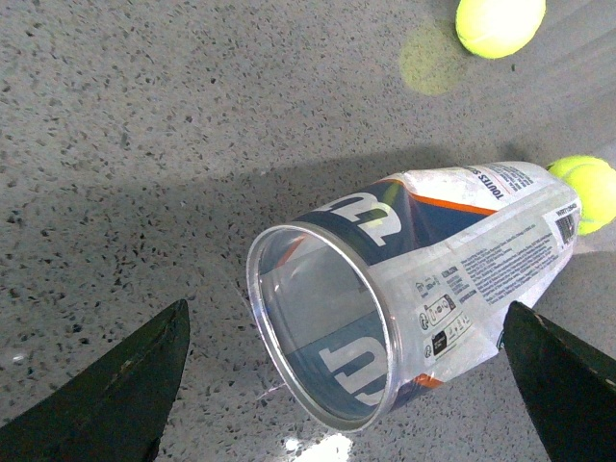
(1) Which image direction, left or right, takes a centred tool toward the yellow ball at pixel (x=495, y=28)?
Solution: right
(2) Swinging the camera right or left: which one points it more away from the yellow ball?
Solution: left
